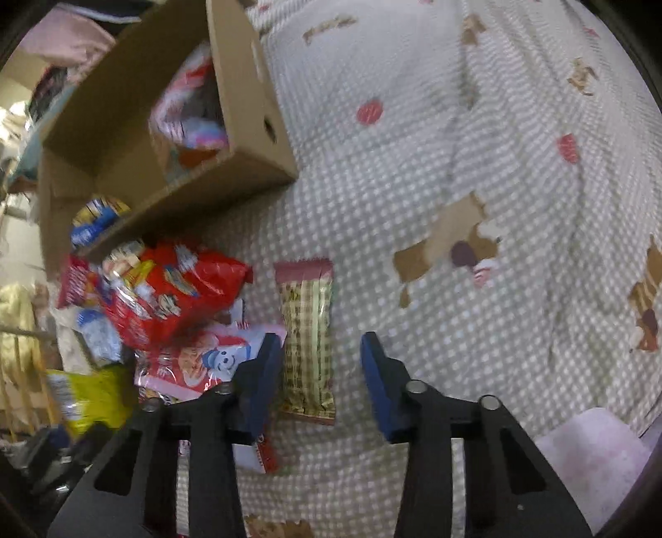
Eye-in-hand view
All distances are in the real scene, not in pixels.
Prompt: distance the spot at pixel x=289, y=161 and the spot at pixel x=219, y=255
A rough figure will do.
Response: Straight line: 0.08m.

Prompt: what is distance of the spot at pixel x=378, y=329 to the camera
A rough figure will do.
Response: It's 0.13m away.

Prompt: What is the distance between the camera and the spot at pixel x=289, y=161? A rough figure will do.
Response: About 0.16m from the camera.

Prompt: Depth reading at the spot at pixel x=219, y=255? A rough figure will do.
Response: Close to 0.17m.

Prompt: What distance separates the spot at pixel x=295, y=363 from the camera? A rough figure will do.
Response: Its depth is about 0.14m.

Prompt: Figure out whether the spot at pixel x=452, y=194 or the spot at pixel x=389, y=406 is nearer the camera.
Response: It's the spot at pixel x=389, y=406.

